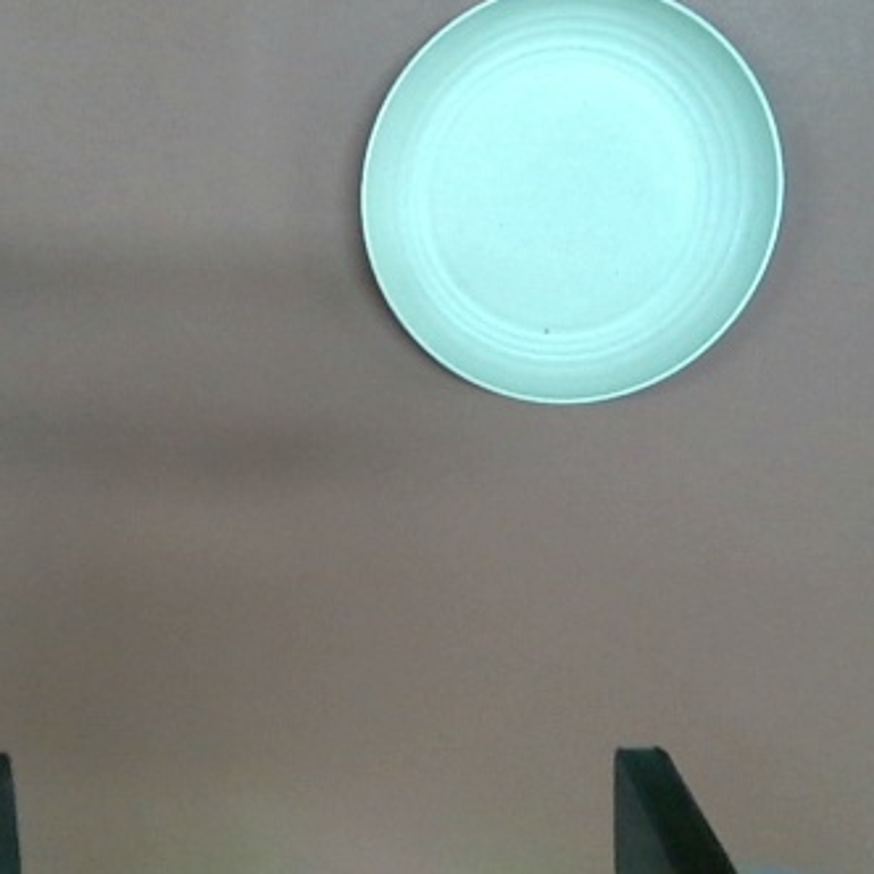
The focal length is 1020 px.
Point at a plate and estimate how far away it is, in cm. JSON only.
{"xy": [577, 185], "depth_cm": 56.6}
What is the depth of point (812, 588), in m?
0.62
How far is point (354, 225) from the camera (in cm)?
58.2
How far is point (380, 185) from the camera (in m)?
0.56
